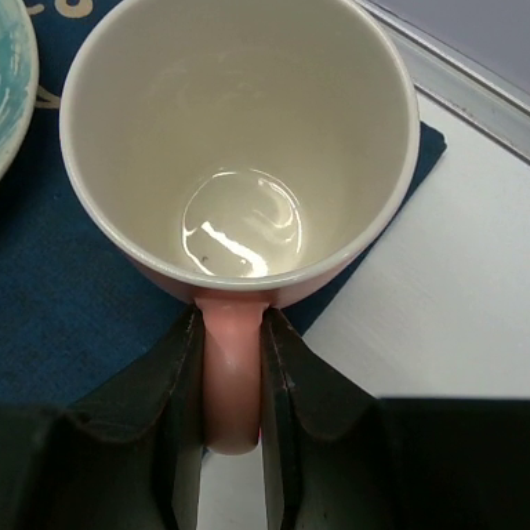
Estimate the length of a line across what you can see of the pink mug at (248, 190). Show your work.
True size ≈ 7.3 cm
Opposite edges: (127, 255), (416, 103)
Size in the image = √((416 − 127)² + (255 − 103)²) = 327 px
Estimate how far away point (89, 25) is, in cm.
27.3
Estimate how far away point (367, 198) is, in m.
0.138
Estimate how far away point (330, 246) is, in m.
0.161
